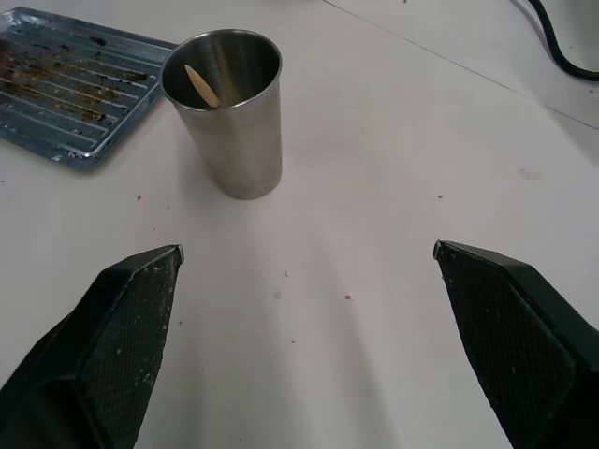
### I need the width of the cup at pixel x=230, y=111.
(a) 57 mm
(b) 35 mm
a

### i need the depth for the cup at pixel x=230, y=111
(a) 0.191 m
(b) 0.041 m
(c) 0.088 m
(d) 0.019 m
a

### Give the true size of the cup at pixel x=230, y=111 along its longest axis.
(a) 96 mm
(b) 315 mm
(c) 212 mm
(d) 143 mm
a

